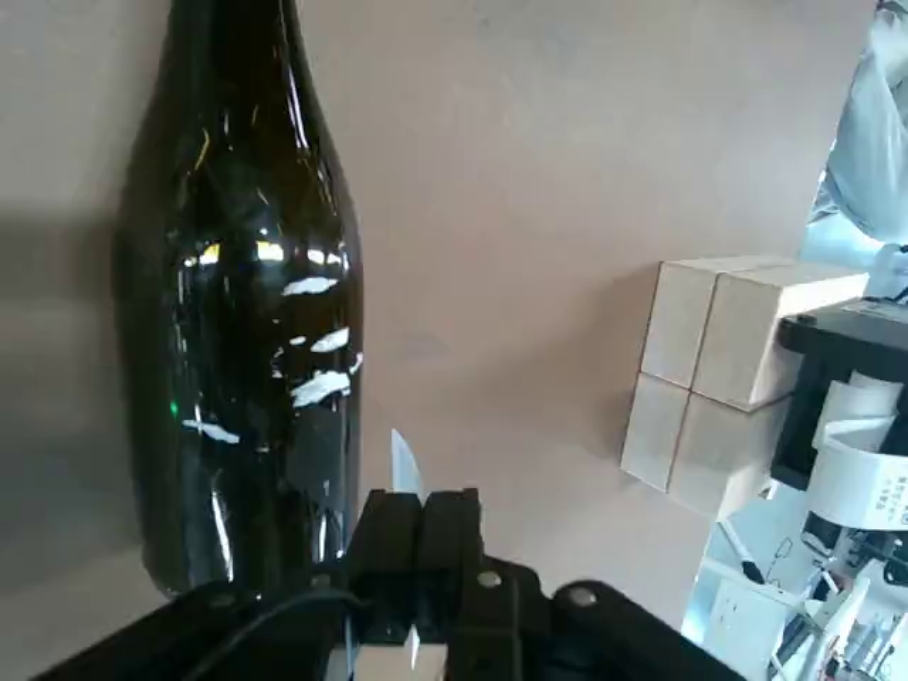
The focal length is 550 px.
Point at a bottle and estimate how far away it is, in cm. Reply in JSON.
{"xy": [237, 266], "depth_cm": 16.5}
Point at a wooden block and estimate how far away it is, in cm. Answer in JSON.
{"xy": [660, 403], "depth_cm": 47.4}
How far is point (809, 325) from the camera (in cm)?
38.5
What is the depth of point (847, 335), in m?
0.37
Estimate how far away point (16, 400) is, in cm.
20.2
